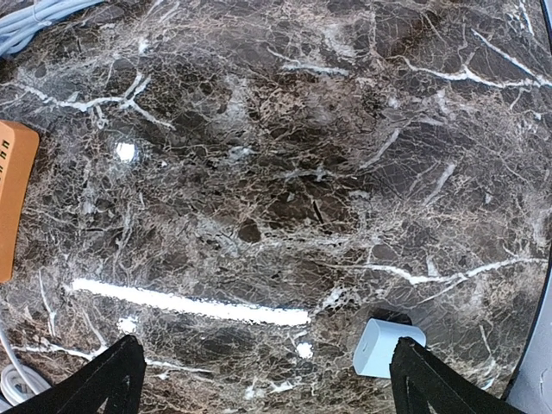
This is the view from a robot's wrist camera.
how far is the orange socket strip in front of gripper along the direction its pointing
[metres] Round it. Format: JSON -> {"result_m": 0.12}
How much lateral travel brings the tool tip in line with the orange socket strip? [metres] Round it. Format: JSON Positive means left. -> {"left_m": 0.21}
